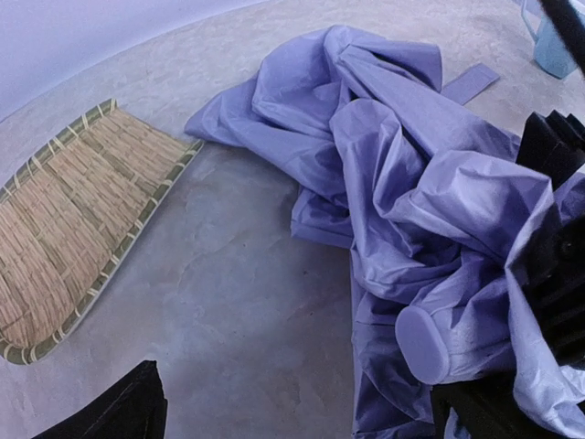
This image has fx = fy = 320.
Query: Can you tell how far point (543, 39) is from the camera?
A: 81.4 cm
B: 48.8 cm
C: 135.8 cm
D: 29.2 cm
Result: D
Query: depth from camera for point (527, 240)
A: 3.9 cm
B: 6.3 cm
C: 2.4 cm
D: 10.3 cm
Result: B
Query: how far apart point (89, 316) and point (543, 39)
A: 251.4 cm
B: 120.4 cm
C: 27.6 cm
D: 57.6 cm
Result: D
